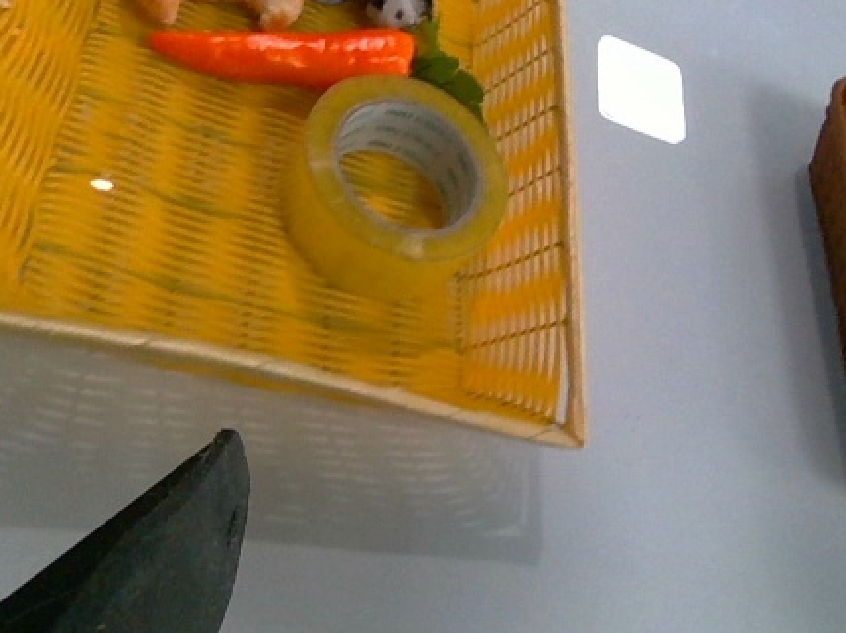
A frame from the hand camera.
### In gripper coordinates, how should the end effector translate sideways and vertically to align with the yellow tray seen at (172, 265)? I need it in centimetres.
15.3 cm left, then 9.8 cm down.

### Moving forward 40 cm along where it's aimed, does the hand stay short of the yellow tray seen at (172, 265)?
No.

